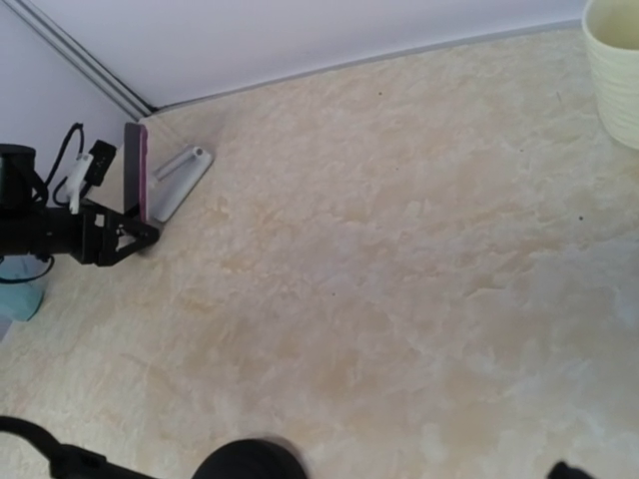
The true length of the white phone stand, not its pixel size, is 11.1 cm.
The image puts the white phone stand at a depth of 66.1 cm.
